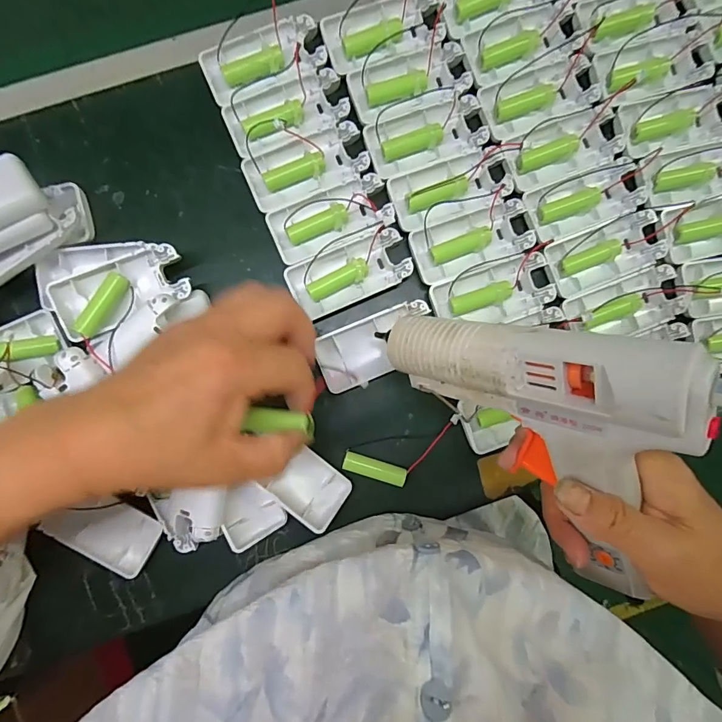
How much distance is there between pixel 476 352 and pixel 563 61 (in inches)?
10.69

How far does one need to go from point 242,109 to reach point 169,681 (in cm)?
36.5

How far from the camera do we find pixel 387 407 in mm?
359

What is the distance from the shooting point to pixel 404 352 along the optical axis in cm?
27.5

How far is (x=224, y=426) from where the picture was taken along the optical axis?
0.210 metres

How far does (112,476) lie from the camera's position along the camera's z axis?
190 millimetres

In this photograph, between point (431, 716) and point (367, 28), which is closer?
point (431, 716)

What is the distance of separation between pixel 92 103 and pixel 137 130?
4.1 centimetres

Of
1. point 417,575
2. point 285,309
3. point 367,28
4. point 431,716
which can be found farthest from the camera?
point 367,28

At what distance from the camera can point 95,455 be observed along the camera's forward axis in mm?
188

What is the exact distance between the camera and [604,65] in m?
0.337

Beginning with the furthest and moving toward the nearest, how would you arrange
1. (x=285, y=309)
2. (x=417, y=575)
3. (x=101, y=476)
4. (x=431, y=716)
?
(x=285, y=309) → (x=417, y=575) → (x=101, y=476) → (x=431, y=716)

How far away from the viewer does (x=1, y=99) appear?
336mm

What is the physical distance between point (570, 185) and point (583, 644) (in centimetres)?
31.8

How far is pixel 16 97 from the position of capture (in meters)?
0.335

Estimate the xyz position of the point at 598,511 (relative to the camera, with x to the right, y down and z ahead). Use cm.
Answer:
(12.0, 7.6, 21.7)

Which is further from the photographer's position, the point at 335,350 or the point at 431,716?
the point at 335,350

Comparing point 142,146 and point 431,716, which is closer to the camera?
point 431,716

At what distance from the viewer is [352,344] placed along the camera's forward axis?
343mm

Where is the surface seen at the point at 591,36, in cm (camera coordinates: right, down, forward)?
(18.4, -26.0, 34.4)

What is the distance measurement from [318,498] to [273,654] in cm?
14.0

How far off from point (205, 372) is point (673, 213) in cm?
37.3

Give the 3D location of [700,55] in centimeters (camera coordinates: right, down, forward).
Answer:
(27.1, -24.5, 34.3)
